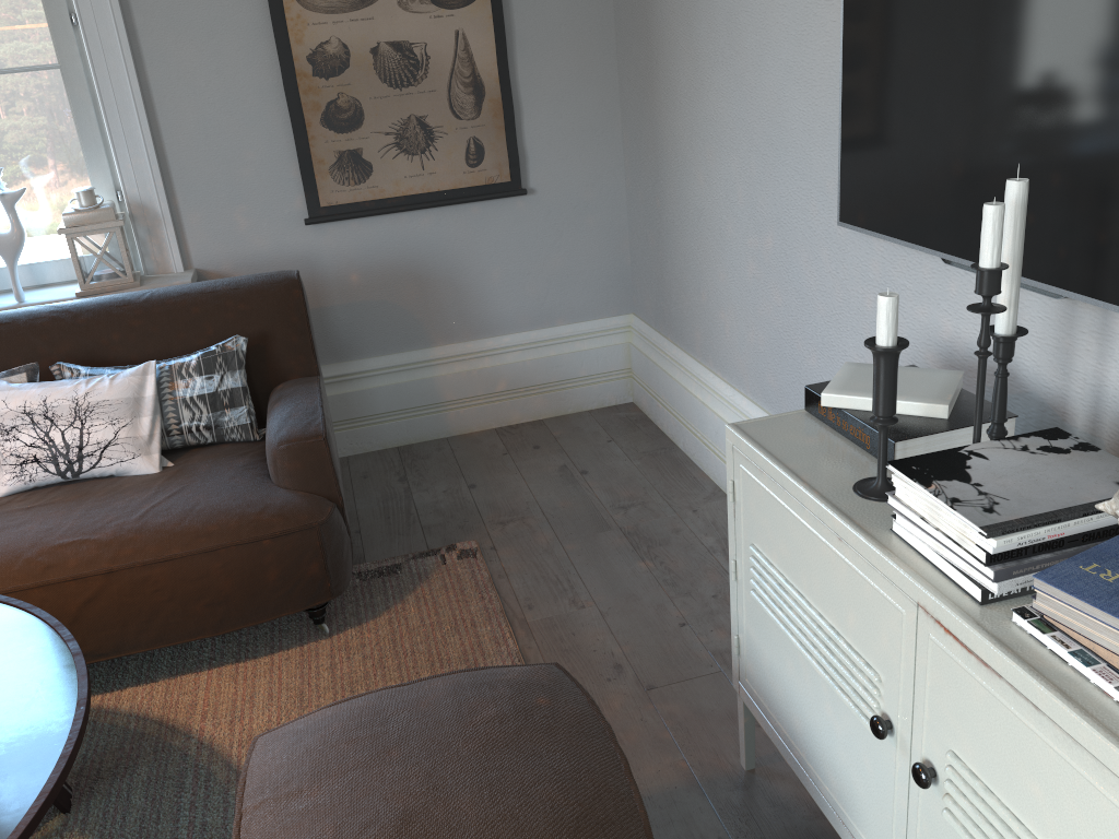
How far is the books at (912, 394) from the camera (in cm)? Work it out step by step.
Edge pixels: (829, 381), (959, 394)
True size ≈ 21.9 cm
Apparent size = √((959 - 829)² + (394 - 381)²) = 131 px
Focal length ≈ 970 px
Distance from the camera = focal length · true size / apparent size = 970 · 21.9 / 131 = 162.2 cm
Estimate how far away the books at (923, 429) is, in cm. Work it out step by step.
Edge pixels: (805, 409), (1015, 421)
True size ≈ 35.2 cm
Apparent size = √((1015 - 805)² + (421 - 409)²) = 210 px
Distance from the camera = focal length · true size / apparent size = 970 · 35.2 / 210 = 162.6 cm
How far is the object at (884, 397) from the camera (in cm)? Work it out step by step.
Edge pixels: (891, 292), (871, 500)
True size ≈ 29.8 cm
Apparent size = √((891 - 871)² + (500 - 292)²) = 209 px
Distance from the camera = focal length · true size / apparent size = 970 · 29.8 / 209 = 138.3 cm
